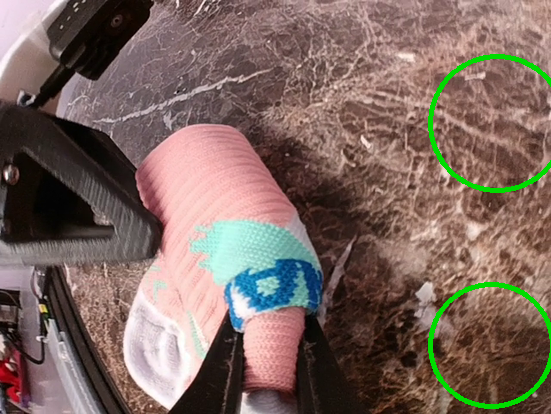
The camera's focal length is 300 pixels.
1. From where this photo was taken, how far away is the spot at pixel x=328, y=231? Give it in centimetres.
10.7 cm
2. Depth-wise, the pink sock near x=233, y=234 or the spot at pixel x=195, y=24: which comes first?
the pink sock near x=233, y=234
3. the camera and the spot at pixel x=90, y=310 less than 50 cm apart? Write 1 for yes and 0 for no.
1
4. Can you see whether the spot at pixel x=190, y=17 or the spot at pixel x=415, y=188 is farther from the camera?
the spot at pixel x=190, y=17
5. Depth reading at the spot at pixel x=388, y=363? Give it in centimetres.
8.3 cm
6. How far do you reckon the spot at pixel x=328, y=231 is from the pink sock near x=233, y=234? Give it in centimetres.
3.9 cm
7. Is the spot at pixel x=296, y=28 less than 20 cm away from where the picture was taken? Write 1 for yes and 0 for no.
1
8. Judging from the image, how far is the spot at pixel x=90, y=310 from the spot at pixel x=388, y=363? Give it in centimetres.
24.9 cm
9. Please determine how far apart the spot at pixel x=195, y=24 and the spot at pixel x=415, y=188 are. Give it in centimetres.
21.3 cm
